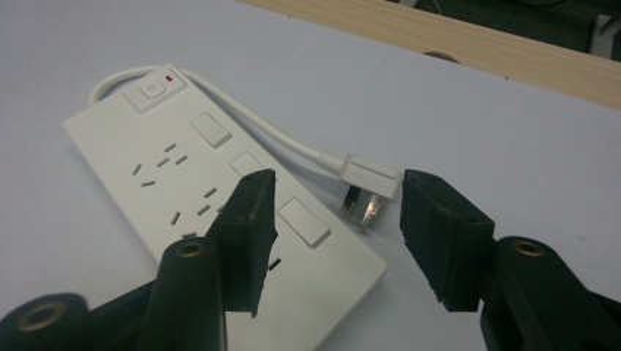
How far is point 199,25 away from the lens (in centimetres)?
30.1

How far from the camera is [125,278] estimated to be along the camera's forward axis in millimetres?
184

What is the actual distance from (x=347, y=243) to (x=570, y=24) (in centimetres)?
166.0

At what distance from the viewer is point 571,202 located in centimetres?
20.3

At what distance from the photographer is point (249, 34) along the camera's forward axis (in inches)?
11.53

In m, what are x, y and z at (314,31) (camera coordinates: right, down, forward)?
(0.004, -0.133, 0.293)

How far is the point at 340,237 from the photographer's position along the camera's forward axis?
0.169m

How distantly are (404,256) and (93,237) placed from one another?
0.192m

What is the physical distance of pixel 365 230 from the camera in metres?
0.196

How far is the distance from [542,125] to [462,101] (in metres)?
0.059

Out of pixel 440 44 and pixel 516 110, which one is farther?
pixel 440 44

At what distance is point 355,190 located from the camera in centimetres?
18.8

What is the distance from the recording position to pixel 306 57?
275 millimetres

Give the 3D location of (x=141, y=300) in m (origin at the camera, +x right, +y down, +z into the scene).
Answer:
(-0.033, 0.025, 0.062)

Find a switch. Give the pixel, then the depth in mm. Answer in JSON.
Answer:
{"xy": [151, 89], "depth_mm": 223}

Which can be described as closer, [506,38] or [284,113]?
[284,113]

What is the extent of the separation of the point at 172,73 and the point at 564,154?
0.937 feet

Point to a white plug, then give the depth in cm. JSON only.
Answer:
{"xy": [371, 187], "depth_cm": 17.6}

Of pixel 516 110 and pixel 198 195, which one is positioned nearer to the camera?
pixel 198 195
